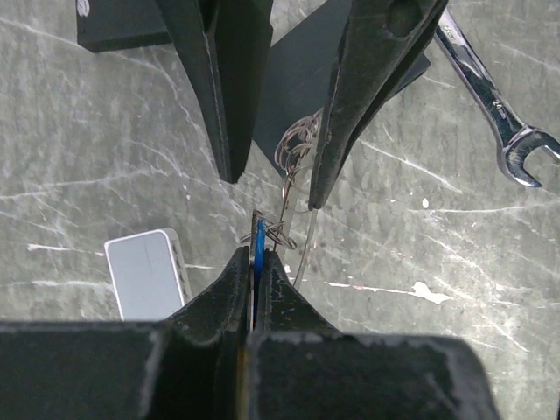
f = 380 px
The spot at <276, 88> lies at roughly 34 cm from the camera.
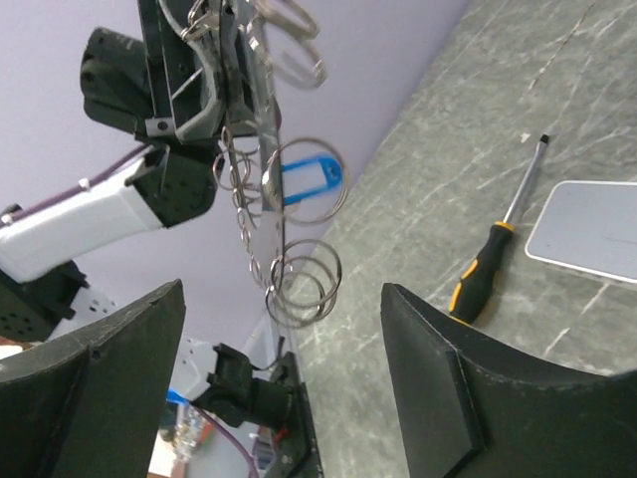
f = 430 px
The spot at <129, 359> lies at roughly 10 cm from the camera.
